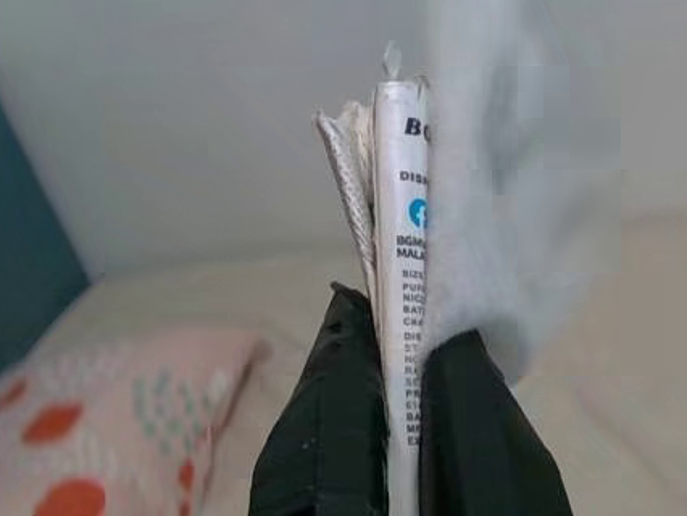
Operator: Is distance camera to the wrapper at pixel x=405, y=229 smaller than 2 inches?
Robot: nope
Operator: Is distance camera to point x=455, y=189 smaller than 2.5 inches?
Robot: nope
Operator: Is distance camera to point x=408, y=505 smaller than 6 inches?
Robot: yep
Operator: Is distance camera to point x=492, y=437 smaller than 3.5 inches?
Robot: yep
